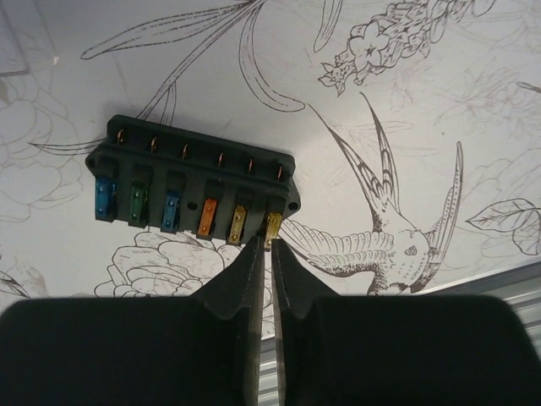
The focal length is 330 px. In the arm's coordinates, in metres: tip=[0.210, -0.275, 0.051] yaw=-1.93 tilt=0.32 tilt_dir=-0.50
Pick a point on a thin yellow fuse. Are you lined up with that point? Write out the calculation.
Thin yellow fuse: pixel (239, 215)
Where the gripper would land: (256, 224)
Offset right in the picture ≈ -0.007 m
Offset up in the picture ≈ 0.008 m
Picture right, in the arm's axes = (cos(yaw), sin(yaw)) = (cos(-1.93), sin(-1.93)) = (-0.352, -0.936)
Picture up, in the arm's axes = (-sin(yaw), cos(yaw)) = (0.936, -0.352)
Move = offset right × picture right + offset up × picture up = -0.007 × (-0.352, -0.936) + 0.008 × (0.936, -0.352) = (0.010, 0.004) m
New position = tip + move = (0.210, -0.275) + (0.010, 0.004) = (0.220, -0.271) m
Distance to move = √(0.010² + 0.004²) = 0.011 m
Lined up (within 0.02 m)? 0.011 < 0.02, so yes
